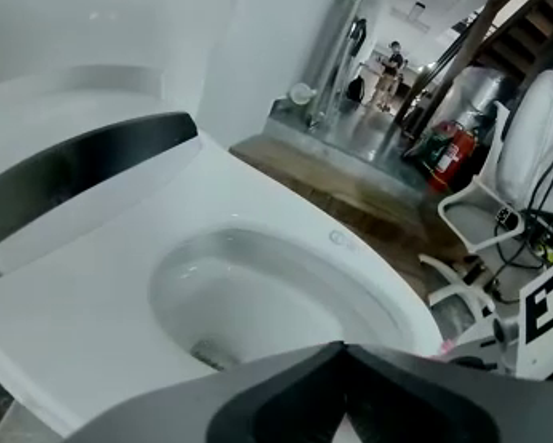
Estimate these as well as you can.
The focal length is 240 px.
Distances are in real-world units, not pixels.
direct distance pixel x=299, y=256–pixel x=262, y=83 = 38.0 inches
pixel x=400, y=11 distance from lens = 123.3 inches
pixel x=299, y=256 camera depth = 14.8 inches
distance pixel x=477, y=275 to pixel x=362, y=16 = 62.4 inches
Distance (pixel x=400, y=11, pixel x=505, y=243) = 189.8 inches
